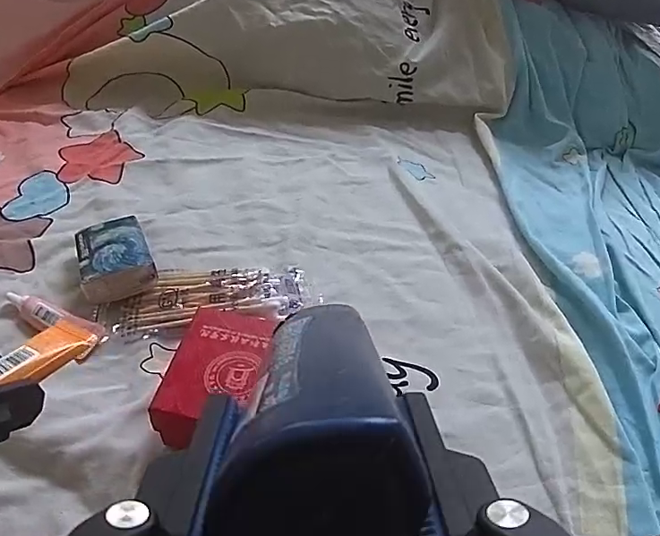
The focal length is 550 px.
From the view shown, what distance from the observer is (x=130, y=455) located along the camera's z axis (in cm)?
24.7

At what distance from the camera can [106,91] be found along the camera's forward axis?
531mm

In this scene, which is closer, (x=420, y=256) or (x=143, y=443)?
(x=143, y=443)

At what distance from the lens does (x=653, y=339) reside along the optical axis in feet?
1.100

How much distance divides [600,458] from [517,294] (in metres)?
0.128

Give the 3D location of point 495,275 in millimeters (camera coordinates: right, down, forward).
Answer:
(114, 5, 368)

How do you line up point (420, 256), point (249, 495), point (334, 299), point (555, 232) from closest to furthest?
1. point (249, 495)
2. point (334, 299)
3. point (420, 256)
4. point (555, 232)

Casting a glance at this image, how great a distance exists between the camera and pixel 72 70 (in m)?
0.524

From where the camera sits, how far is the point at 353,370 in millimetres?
97

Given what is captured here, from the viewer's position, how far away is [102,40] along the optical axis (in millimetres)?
529

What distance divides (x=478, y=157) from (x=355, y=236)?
0.603ft

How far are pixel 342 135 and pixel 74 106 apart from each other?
0.283 meters

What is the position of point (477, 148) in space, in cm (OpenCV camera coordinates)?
(14.4, -11.6, 51.5)

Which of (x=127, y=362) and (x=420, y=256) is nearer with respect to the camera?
(x=127, y=362)

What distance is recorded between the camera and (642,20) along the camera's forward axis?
0.554 meters

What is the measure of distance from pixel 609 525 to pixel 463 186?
1.008 feet

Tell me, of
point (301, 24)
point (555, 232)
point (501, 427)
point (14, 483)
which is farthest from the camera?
point (301, 24)

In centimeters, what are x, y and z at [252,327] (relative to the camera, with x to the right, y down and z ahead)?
(-3.9, 3.0, 27.6)

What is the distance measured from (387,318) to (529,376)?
0.095 metres

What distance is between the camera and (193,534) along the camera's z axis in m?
0.072

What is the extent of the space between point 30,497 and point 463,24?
0.568 metres

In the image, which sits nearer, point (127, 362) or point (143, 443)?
point (143, 443)

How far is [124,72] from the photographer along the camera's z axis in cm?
52.5
